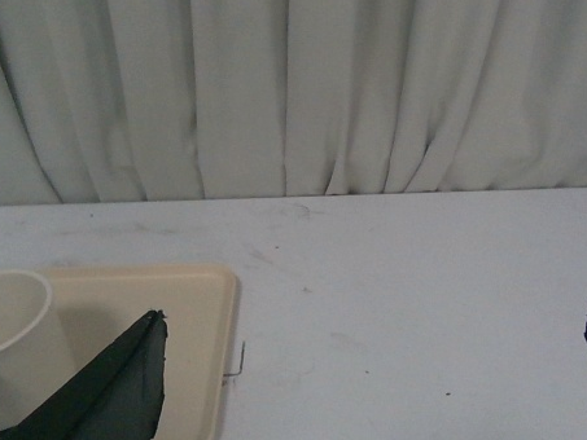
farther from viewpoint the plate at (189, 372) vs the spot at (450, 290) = spot at (450, 290)
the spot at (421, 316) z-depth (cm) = 47
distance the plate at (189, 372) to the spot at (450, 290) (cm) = 25
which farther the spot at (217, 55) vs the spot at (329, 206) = spot at (329, 206)
